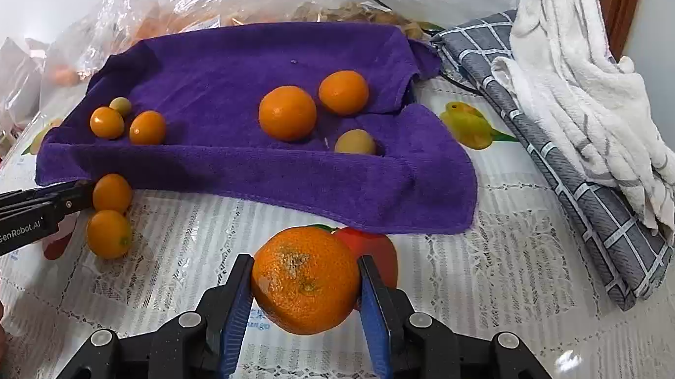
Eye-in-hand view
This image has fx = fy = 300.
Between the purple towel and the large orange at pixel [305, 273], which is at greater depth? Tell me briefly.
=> Probably the purple towel.
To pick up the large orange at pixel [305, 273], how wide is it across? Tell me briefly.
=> My estimate is 4.0 cm.
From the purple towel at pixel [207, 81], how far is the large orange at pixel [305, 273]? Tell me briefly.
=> Roughly 26.1 cm in a straight line.
